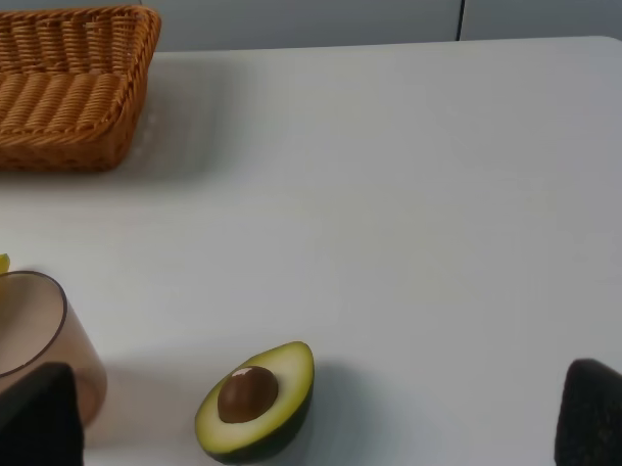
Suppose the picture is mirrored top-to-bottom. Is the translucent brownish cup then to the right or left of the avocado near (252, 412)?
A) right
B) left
B)
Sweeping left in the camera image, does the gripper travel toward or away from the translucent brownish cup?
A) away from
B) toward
B)
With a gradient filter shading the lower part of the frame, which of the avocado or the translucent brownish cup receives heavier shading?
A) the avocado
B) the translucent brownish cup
A)
